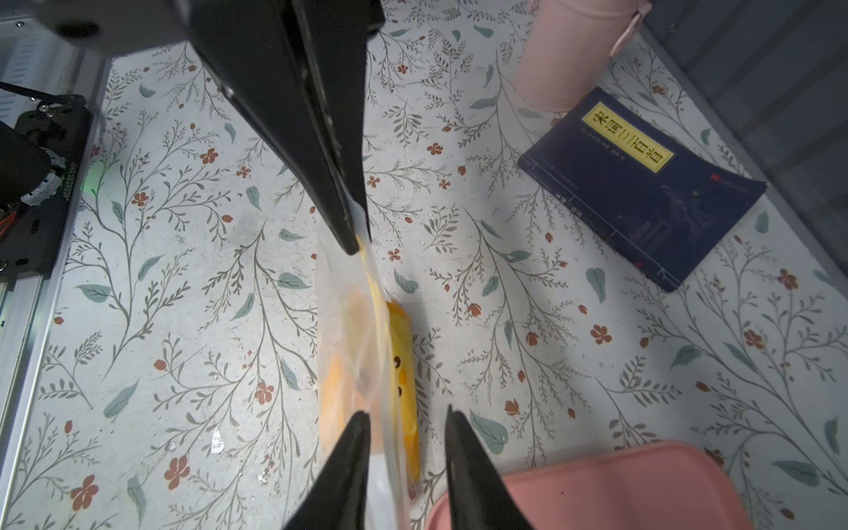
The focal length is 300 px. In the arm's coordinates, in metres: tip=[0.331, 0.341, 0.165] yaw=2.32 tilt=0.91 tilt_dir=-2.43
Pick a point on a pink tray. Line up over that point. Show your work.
Pink tray: pixel (655, 486)
Going straight down, the gripper lands at: (405, 421)
Error right in the image ≈ 0.179 m
Error up in the image ≈ -0.040 m
Image right, in the arm's axes = (cos(yaw), sin(yaw)) = (cos(2.32), sin(2.32)) = (-0.681, 0.732)
Image up, in the arm's axes = (-sin(yaw), cos(yaw)) = (-0.732, -0.681)
Move = error right * image right + error up * image up = 0.179 * (-0.681, 0.732) + (-0.040) * (-0.732, -0.681) = (-0.093, 0.158) m
New position = tip + move = (0.331, 0.341) + (-0.093, 0.158) = (0.238, 0.499) m
Length of the move = sqrt((-0.093)^2 + 0.158^2) = 0.183 m
Lined up before the move (within 0.02 m)? 0.183 >= 0.02, so no
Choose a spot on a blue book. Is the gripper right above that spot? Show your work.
Blue book: pixel (655, 199)
Going straight down, the gripper lands at: (405, 421)
Error right in the image ≈ 0.237 m
Error up in the image ≈ 0.177 m
Image right, in the arm's axes = (cos(yaw), sin(yaw)) = (cos(2.32), sin(2.32)) = (-0.681, 0.732)
Image up, in the arm's axes = (-sin(yaw), cos(yaw)) = (-0.732, -0.681)
Move = error right * image right + error up * image up = 0.237 * (-0.681, 0.732) + 0.177 * (-0.732, -0.681) = (-0.291, 0.053) m
New position = tip + move = (0.331, 0.341) + (-0.291, 0.053) = (0.040, 0.394) m
Length of the move = sqrt((-0.291)^2 + 0.053^2) = 0.296 m
Lined up (within 0.02 m)? 0.296 >= 0.02, so no
